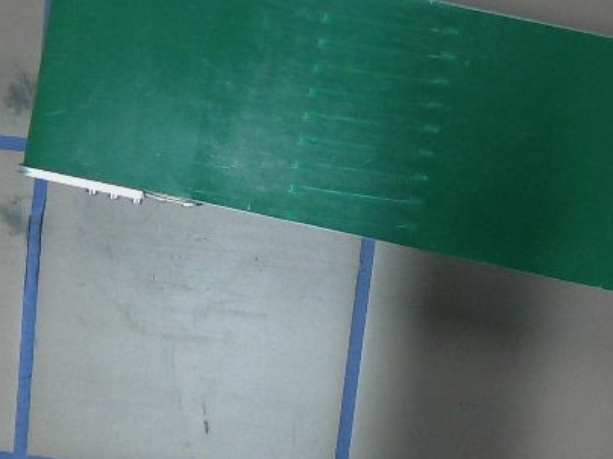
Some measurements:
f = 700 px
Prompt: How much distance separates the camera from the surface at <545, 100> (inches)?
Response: approximately 16.4 in

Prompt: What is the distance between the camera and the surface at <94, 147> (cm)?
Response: approximately 44.3 cm

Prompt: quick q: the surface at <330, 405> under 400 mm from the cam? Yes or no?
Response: no

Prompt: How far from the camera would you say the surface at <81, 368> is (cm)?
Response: approximately 53.8 cm

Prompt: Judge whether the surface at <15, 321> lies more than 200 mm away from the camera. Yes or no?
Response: yes

